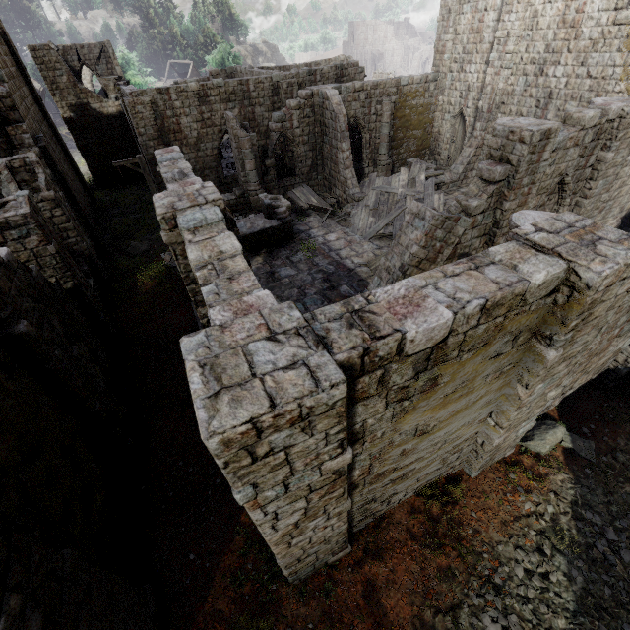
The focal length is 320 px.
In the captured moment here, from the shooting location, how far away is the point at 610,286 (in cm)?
411

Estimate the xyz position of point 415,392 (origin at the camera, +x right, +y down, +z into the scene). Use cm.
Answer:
(135, 103, 422)

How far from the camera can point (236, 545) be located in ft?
23.3

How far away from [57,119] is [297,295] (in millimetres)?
78663

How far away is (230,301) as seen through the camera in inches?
150

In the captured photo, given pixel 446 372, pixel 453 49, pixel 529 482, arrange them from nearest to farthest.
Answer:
pixel 446 372, pixel 529 482, pixel 453 49

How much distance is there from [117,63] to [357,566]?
39.6 meters

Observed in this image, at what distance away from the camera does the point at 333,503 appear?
179 inches

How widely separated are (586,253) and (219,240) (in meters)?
5.06

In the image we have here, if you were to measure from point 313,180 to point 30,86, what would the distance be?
19.2 metres

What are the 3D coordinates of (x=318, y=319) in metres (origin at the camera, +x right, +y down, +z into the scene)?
(0.04, 0.05, 3.48)

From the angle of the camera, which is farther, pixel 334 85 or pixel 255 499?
pixel 334 85

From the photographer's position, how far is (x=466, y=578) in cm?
625

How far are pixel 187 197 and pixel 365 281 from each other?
30.0 ft

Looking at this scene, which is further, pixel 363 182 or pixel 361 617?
pixel 363 182

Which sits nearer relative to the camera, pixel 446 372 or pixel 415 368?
pixel 415 368

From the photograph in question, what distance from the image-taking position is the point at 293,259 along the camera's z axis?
52.4 feet

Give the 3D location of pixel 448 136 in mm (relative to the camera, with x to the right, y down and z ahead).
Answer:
(10010, -13409, 23641)

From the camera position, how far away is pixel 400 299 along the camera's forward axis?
3.63 meters

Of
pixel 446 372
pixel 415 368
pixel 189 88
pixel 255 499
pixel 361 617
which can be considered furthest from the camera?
pixel 189 88

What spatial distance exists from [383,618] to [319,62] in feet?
128

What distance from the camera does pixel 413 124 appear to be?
23.2m

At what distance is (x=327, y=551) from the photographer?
6.01 meters
